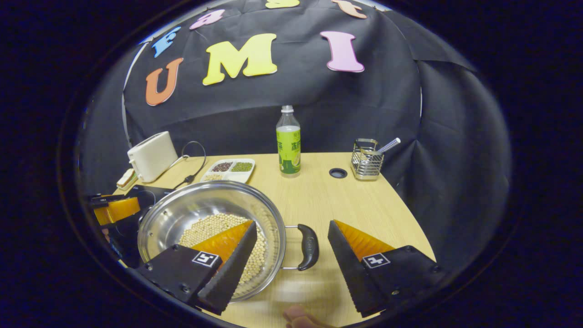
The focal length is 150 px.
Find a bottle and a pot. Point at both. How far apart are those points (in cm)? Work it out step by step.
Bottle: pixel (288, 125), depth ~ 33.8 cm
Pot: pixel (213, 197), depth ~ 26.0 cm
Gap across the image ~ 23.7 cm
Depth gap = 33.8 - 26.0 = 7.8 cm
Straight-line distance = sqrt(gap across the image**2 + depth gap**2) = sqrt(23.7**2 + 7.8**2) = 25.0 cm
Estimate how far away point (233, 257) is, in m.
0.078
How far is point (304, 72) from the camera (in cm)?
48.5
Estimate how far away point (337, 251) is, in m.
0.105
